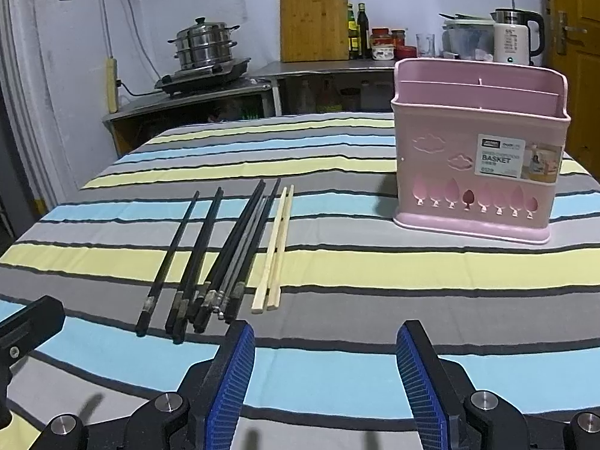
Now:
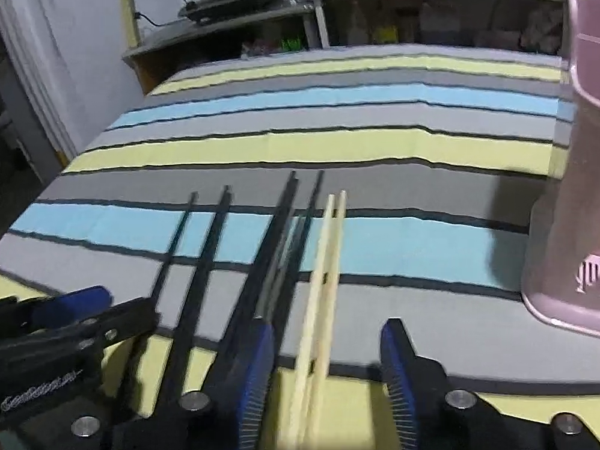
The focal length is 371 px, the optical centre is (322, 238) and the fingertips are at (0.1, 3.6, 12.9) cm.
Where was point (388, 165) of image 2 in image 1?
[320, 172]
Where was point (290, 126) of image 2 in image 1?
[257, 159]
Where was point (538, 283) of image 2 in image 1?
[399, 209]
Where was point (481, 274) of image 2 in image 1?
[370, 212]
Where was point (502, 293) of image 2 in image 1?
[380, 218]
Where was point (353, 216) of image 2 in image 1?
[297, 195]
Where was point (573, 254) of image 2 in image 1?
[408, 182]
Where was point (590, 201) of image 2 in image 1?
[404, 152]
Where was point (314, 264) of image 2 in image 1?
[276, 213]
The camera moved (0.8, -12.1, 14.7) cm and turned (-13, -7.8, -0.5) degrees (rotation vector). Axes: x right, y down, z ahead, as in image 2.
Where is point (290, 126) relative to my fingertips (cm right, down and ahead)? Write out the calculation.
Same point in image 1: (257, 159)
Lens distortion: small
Corrected for the turn = (257, 159) rotated by (13, 7.8, 0.5) degrees = (306, 66)
Parallax in y = 66 - 126 = -60 px
Pixels from centre = 66 - 238 = -172 px
Depth = (focal length * move down - pixels from centre * move ahead) / parallax = (371 * (-12.1) - (-172) * 14.7) / (-60) = (-4489.1 - (-2528.4)) / (-60) = -1960.7 / (-60) = 32.7 cm
Right of the camera ≈ -3.0 cm
Down from the camera ≈ -10.2 cm
Offset = (right, down, depth) - fingertips = (-3.0, -10.2, 32.7) - (0.1, 3.6, 12.9) = (-3.1, -13.8, 19.8) cm
Between the fingers? no
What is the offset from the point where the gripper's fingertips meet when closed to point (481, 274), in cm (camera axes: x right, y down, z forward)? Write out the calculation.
Same point in image 1: (370, 212)
Lens distortion: small
Corrected for the turn = (370, 212) rotated by (13, 7.8, 0.5) degrees = (427, 123)
Parallax in y = 123 - 274 = -151 px
Pixels from centre = 123 - 238 = -115 px
Depth = (focal length * move down - pixels from centre * move ahead) / parallax = (371 * (-12.1) - (-115) * 14.7) / (-151) = (-4489.1 - (-1690.5)) / (-151) = -2798.6 / (-151) = 18.5 cm
Right of the camera ≈ 8.5 cm
Down from the camera ≈ 1.9 cm
Offset = (right, down, depth) - fingertips = (8.5, 1.9, 18.5) - (0.1, 3.6, 12.9) = (8.4, -1.7, 5.6) cm
Between the fingers? no
